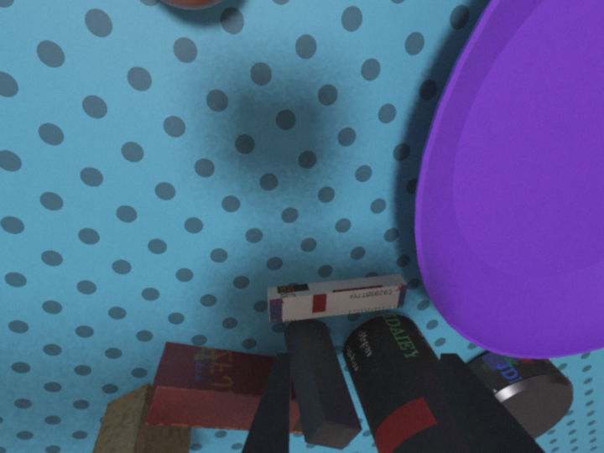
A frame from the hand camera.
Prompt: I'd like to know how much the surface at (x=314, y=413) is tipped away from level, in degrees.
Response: 90°

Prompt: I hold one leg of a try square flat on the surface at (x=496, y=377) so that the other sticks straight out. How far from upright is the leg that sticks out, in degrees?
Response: 90°

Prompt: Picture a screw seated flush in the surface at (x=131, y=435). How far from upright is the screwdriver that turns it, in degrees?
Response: 90°

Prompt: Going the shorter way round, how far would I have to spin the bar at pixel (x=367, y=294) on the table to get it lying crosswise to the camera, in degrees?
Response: 1°

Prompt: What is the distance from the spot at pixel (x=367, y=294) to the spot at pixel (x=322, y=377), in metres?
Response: 0.053 m

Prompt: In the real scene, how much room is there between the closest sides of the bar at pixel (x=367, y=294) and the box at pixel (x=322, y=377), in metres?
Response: 0.003 m

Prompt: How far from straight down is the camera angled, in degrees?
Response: 31°

